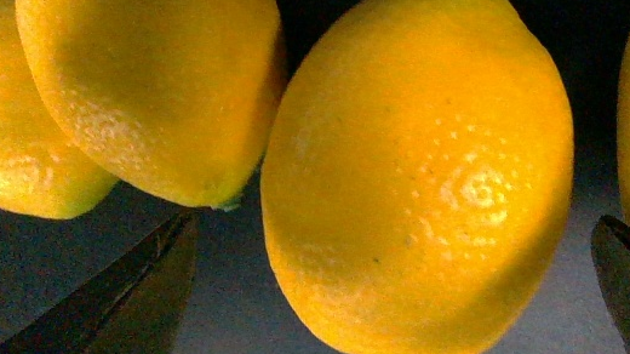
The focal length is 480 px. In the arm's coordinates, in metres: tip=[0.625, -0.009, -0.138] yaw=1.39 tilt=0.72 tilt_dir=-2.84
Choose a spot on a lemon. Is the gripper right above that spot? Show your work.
Lemon: at (417, 165)
Going straight down, the gripper lands at: (392, 230)
Error right in the image ≈ 0.010 m
Error up in the image ≈ 0.013 m
Image right, in the arm's axes = (cos(yaw), sin(yaw)) = (cos(1.39), sin(1.39)) = (0.180, 0.984)
Image up, in the arm's axes = (-sin(yaw), cos(yaw)) = (-0.984, 0.180)
Move = error right × image right + error up × image up = 0.010 × (0.180, 0.984) + 0.013 × (-0.984, 0.180) = (-0.011, 0.012) m
Target = tip + move = (0.625, -0.009) + (-0.011, 0.012) = (0.614, 0.003) m
Distance to move = √((-0.011)² + 0.012²) = 0.016 m
Lined up (within 0.02 m)? 0.016 < 0.02, so yes
